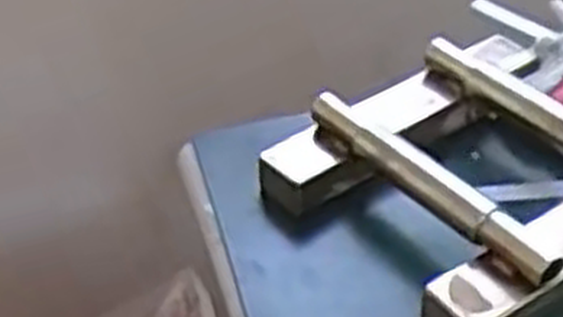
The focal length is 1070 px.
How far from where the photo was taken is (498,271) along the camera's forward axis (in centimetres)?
55.2

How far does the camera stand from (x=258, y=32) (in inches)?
42.86

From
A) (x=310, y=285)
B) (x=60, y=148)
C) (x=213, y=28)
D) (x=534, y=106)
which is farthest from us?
(x=60, y=148)

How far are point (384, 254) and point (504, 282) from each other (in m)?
0.080

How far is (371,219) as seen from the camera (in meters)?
0.628

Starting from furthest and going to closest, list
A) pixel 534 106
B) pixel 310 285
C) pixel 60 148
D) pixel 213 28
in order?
pixel 60 148 > pixel 213 28 > pixel 534 106 > pixel 310 285

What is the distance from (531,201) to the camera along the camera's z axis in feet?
2.063

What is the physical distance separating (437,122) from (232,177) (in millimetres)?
132

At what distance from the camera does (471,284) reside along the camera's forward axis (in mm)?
546

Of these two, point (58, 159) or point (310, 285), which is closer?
point (310, 285)

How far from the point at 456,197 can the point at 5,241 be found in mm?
820

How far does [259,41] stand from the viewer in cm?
109.6

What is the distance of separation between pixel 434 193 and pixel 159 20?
0.535 metres

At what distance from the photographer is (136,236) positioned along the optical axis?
122.0 cm

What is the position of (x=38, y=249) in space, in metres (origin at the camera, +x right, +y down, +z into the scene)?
(-0.292, 0.109, 1.261)

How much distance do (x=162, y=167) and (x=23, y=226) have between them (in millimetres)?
204

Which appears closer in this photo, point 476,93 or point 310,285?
point 310,285

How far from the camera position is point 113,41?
1071 mm

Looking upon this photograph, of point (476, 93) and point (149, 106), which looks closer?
point (476, 93)

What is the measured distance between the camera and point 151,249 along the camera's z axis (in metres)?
1.220

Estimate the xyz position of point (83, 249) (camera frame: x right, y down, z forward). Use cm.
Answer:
(-23.4, 10.8, 124.5)

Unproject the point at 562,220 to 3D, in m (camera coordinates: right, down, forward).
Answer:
(0.148, 0.033, 0.576)

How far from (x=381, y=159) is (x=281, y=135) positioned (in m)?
0.076
